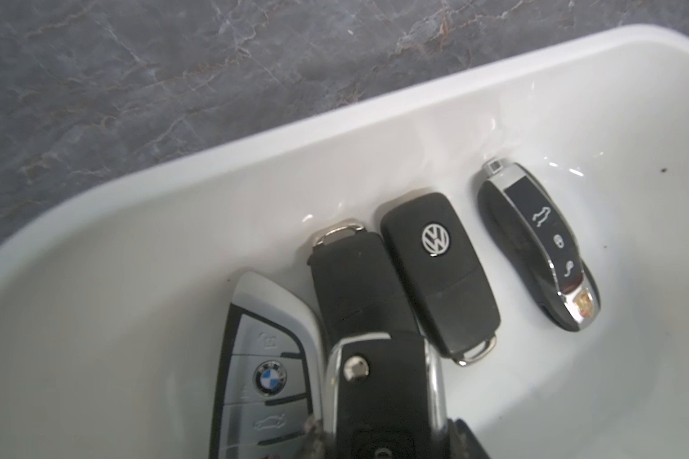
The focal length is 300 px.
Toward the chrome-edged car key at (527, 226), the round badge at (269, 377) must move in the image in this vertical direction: up.
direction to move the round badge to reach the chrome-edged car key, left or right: right
